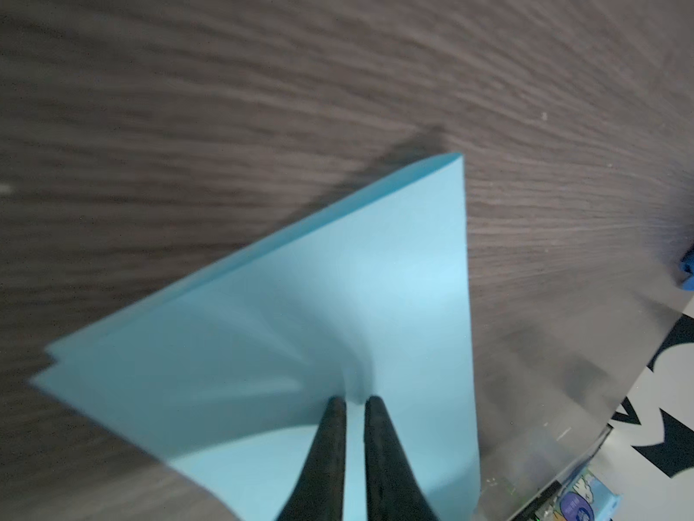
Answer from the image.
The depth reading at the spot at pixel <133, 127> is 4.6 centimeters.
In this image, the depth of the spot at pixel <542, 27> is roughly 7.7 centimeters.
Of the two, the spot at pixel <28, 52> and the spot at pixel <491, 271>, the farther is the spot at pixel <491, 271>.
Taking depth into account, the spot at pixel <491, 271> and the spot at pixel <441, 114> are 6.9 centimeters apart.
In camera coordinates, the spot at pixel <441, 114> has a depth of 7.3 centimeters.
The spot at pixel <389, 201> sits 7.5 centimeters from the camera.
